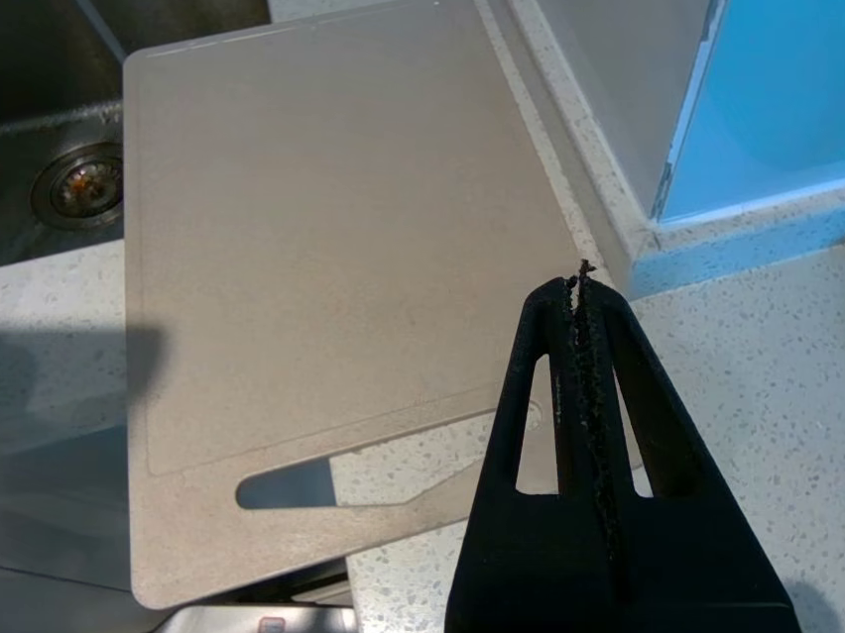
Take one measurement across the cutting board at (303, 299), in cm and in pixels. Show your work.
Actual size ≈ 23.9 cm
Edges: (145, 330), (574, 247)
Size in the image = sqrt((574 - 145)^2 + (330 - 247)^2) = 437 px
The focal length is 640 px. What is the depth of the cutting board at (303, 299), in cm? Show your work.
Depth = focal length * actual size / size in the image = 640 * 23.9 / 437 = 35.0 cm
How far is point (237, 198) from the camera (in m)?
0.382
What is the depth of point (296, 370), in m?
0.330
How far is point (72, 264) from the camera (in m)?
0.364
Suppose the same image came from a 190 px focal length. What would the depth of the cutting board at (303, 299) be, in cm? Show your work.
Depth = focal length * actual size / size in the image = 190 * 23.9 / 437 = 10.4 cm
